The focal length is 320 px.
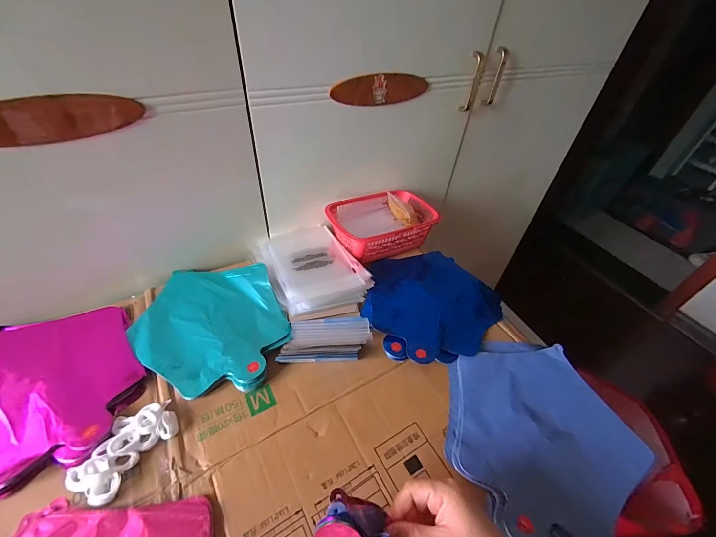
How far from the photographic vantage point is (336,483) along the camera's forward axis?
0.364 metres

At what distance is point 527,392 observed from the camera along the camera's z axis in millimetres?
458

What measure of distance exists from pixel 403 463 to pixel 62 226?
61.4 centimetres

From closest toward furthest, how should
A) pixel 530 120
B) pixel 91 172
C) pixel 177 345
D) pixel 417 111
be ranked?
pixel 177 345 < pixel 91 172 < pixel 417 111 < pixel 530 120

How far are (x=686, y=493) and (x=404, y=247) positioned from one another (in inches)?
25.68

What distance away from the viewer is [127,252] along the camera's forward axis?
22.95 inches

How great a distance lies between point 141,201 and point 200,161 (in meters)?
0.141

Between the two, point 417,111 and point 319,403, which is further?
point 417,111

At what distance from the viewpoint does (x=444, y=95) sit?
669mm

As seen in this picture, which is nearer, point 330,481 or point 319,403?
point 330,481

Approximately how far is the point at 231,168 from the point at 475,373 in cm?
63.1

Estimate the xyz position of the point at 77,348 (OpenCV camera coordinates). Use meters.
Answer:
(-0.401, 0.115, 0.457)

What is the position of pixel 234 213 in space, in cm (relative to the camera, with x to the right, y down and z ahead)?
(-27.7, -12.2, 71.3)

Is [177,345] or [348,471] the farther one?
[177,345]

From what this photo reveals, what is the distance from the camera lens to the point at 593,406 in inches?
17.73

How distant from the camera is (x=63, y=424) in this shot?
37.6 centimetres

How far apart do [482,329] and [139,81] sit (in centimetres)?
80.3

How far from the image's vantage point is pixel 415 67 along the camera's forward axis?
70.4cm

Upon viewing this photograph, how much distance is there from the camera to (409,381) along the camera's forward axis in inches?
17.99

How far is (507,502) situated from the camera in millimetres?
357

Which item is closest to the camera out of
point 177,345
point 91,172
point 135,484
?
point 135,484

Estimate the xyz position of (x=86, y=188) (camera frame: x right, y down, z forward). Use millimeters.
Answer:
(-455, -135, 536)

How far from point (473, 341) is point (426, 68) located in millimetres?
583
